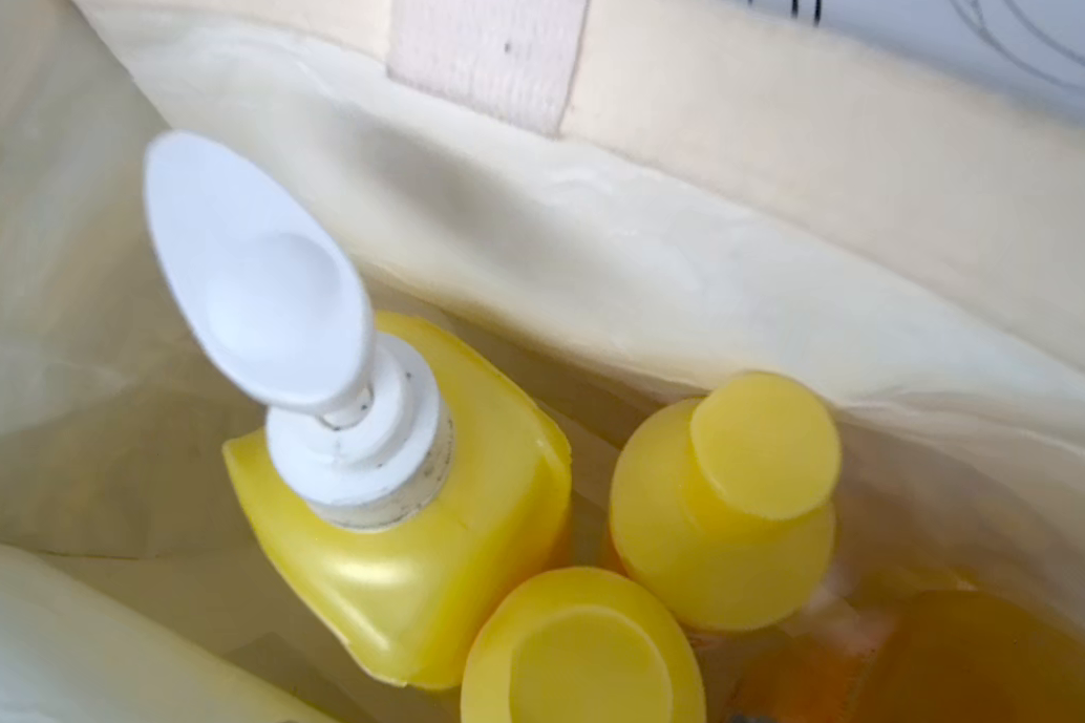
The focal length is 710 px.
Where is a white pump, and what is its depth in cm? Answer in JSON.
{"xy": [264, 282], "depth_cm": 9.9}
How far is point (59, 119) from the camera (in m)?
0.163
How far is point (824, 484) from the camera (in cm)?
13.2
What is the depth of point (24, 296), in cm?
17.2
